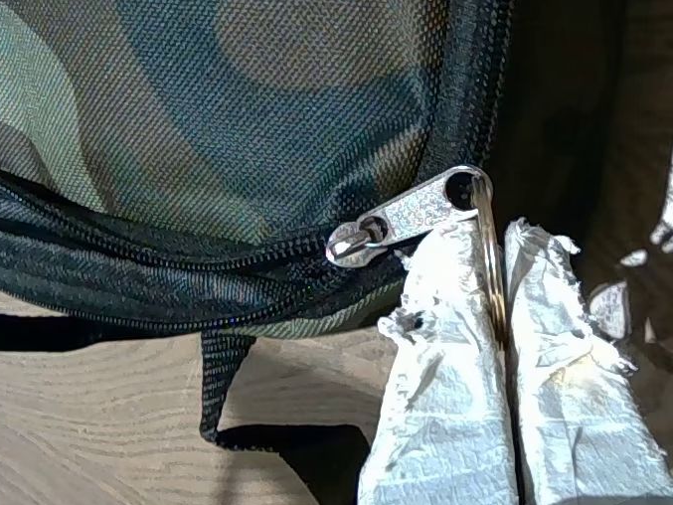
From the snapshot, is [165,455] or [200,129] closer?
[200,129]

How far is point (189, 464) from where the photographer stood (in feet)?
1.301

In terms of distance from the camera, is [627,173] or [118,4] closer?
[118,4]

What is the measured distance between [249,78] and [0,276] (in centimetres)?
11.6

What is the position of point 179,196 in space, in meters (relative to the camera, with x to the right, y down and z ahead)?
(-0.037, -0.013, 0.164)

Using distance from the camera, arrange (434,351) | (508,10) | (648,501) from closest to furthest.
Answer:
(648,501) → (434,351) → (508,10)

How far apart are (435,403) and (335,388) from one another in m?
0.257

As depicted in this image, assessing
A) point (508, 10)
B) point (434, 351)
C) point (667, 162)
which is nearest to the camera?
point (434, 351)

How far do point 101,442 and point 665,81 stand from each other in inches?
15.38

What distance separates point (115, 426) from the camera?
1.407 feet

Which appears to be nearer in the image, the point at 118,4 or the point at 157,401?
the point at 118,4

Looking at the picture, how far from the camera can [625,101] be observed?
0.263 metres

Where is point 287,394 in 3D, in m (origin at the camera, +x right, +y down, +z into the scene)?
(-0.025, 0.077, 0.353)

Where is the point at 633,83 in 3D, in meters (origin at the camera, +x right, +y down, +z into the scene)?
(0.127, -0.073, 0.262)

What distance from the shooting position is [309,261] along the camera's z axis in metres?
0.152

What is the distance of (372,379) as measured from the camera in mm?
325

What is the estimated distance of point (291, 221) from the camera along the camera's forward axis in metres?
0.150

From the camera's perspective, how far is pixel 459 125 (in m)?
0.133

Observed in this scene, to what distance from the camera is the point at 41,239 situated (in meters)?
0.197

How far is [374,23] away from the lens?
13.0 cm

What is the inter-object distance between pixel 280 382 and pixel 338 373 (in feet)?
0.123

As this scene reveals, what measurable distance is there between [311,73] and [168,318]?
8.4 cm

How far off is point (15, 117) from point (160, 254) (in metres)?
0.058
